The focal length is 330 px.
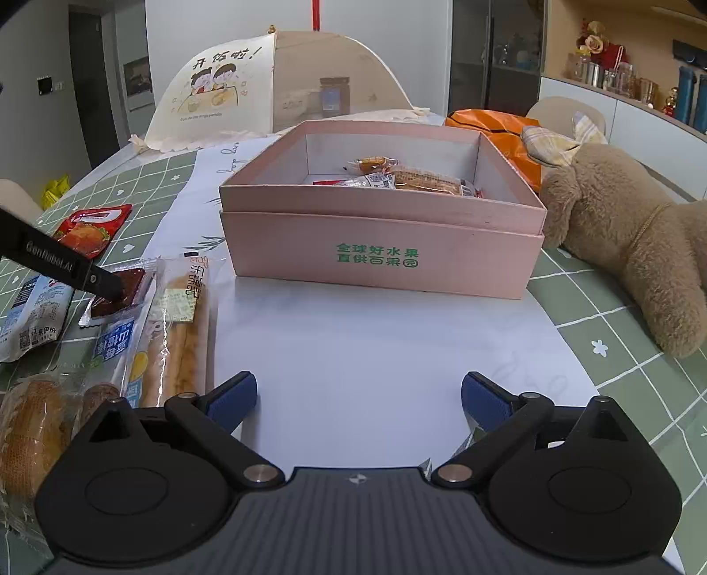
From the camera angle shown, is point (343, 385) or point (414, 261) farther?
point (414, 261)

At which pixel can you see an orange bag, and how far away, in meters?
(495, 128), 0.359 meters

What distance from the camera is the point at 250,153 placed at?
431 millimetres

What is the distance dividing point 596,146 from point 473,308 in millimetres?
190

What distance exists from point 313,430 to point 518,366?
0.114 m

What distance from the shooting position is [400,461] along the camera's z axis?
129mm

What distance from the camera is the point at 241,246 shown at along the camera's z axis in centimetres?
20.5

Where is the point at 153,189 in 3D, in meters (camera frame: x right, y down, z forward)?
(-0.285, -0.153, 0.381)

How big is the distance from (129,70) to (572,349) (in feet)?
15.426

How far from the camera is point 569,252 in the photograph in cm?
25.0

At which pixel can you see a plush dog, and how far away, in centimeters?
(628, 235), 17.9 centimeters

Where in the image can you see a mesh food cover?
[274,93]

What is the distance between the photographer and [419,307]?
0.653 ft

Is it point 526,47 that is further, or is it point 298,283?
point 526,47

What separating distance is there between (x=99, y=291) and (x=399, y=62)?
207.7 centimetres

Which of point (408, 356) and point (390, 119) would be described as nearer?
point (408, 356)

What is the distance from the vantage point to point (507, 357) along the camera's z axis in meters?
0.169

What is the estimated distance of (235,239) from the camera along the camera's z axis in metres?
0.203

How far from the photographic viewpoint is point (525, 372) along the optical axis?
161 mm

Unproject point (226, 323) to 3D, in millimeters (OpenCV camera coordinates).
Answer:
(-79, 15, 190)

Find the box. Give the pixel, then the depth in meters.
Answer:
(380,248), 0.192 meters
